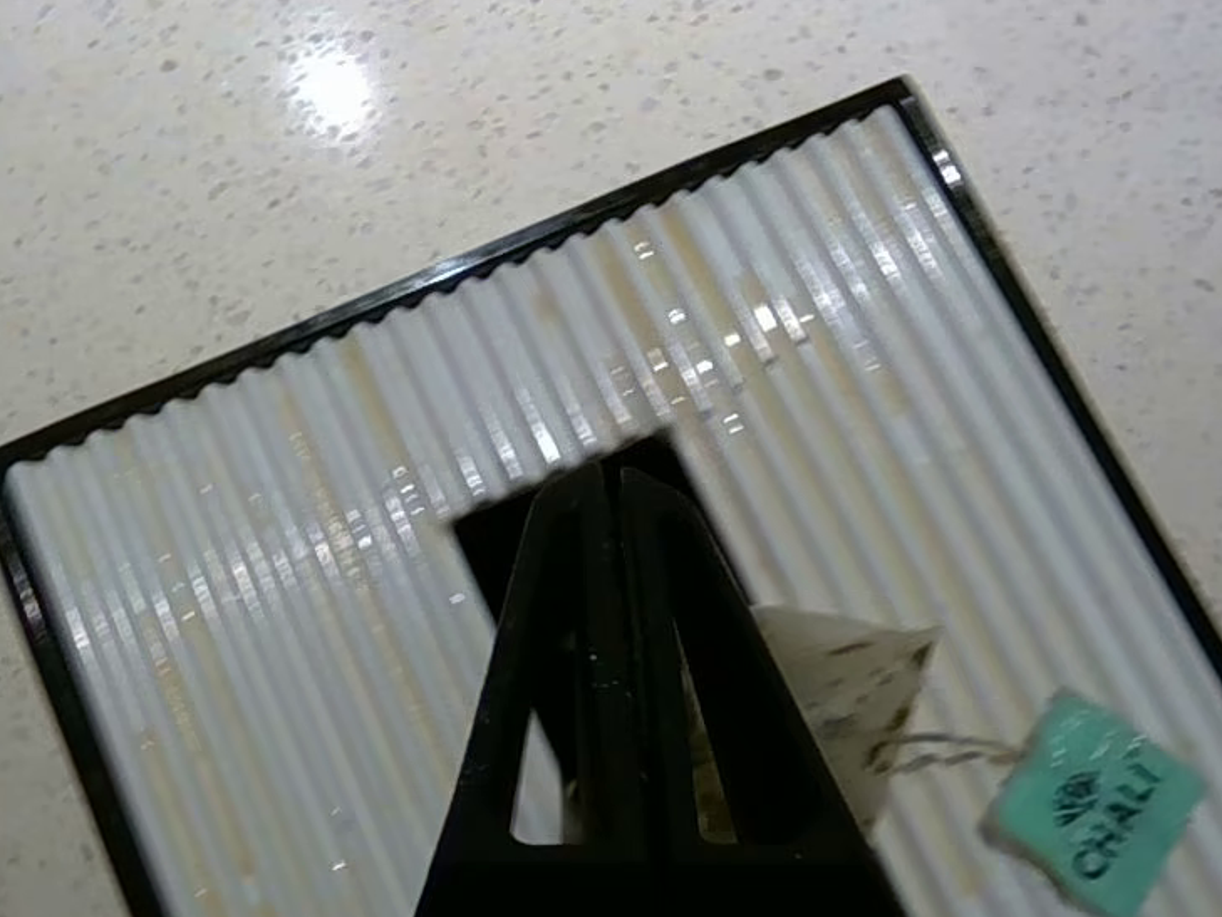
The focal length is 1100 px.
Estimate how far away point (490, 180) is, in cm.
30.1
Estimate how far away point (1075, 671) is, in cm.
12.9
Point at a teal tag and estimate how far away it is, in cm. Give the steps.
Location: (1100, 795)
Edges: (1019, 765), (1170, 849)
Span in the image = sqrt((1170 - 1019)^2 + (849 - 765)^2) = 173 px
Real span: about 1.9 cm
Distance = focal length * real span / span in the image = 1100 * 1.9 / 173 = 12.1 cm
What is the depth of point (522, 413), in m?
0.136
